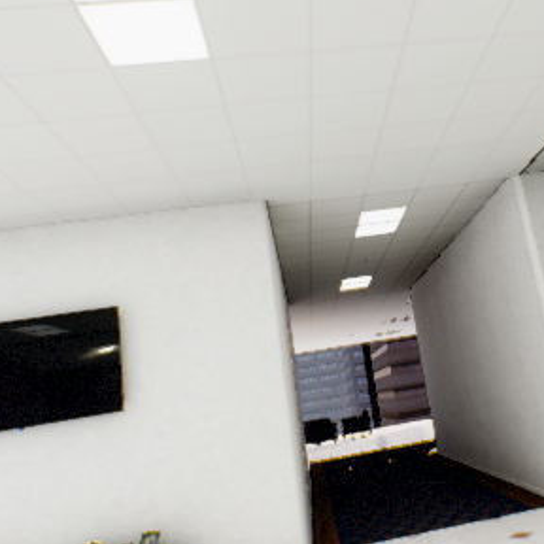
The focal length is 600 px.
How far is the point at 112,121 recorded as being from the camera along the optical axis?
12.1 feet

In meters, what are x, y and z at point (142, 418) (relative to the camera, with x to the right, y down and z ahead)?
(-0.94, 1.10, 5.03)

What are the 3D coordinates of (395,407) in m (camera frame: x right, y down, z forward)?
(16.12, 16.99, 76.67)

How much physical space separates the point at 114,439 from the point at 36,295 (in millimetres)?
1303

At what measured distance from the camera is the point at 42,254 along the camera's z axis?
17.6 ft

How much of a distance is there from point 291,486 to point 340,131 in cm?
273

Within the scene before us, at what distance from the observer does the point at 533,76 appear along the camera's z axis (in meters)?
3.51

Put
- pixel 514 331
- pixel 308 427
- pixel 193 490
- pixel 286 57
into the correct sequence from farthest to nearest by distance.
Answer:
pixel 308 427, pixel 514 331, pixel 193 490, pixel 286 57

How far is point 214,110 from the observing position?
366cm

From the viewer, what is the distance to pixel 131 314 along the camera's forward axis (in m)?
5.20

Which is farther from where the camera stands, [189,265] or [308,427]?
[308,427]

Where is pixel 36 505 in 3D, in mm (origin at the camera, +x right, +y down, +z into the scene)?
(-1641, 1672, 4961)

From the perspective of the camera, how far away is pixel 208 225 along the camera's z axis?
5.31 metres

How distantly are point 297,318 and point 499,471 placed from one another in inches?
257

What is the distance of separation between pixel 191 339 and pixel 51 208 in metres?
1.47

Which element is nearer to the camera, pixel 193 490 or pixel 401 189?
pixel 193 490

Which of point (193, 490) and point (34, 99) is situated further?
point (193, 490)

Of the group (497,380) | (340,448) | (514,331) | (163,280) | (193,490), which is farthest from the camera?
(340,448)

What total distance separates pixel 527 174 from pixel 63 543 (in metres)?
4.83

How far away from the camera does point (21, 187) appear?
15.0 feet

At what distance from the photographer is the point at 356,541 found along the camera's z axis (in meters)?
5.56

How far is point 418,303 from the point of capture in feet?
35.0

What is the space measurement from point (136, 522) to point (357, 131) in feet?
10.8
